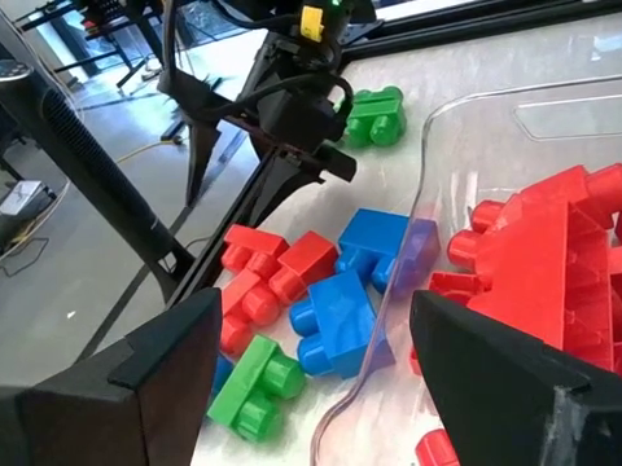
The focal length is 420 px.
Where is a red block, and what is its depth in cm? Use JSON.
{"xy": [307, 260], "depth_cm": 33.0}
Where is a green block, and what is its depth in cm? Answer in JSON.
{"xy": [267, 377], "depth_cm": 27.6}
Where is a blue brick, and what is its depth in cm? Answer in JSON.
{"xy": [371, 238], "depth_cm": 32.0}
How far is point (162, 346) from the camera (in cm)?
7.3
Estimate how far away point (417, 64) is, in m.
0.519
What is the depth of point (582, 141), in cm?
33.7
